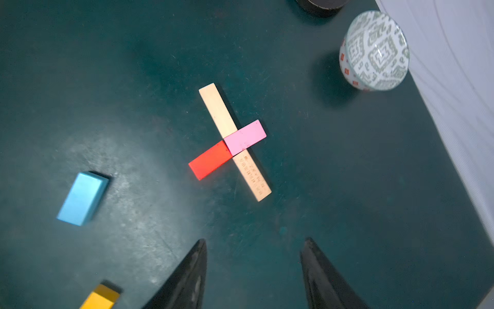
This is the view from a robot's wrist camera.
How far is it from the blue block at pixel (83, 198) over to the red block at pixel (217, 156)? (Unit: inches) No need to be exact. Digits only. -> 7
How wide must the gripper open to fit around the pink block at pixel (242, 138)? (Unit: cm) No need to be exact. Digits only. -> 3
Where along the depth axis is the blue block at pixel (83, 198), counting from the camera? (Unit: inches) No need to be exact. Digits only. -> 9
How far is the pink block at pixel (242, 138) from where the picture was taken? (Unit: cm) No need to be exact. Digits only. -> 27
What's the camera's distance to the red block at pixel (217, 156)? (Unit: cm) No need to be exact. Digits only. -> 26
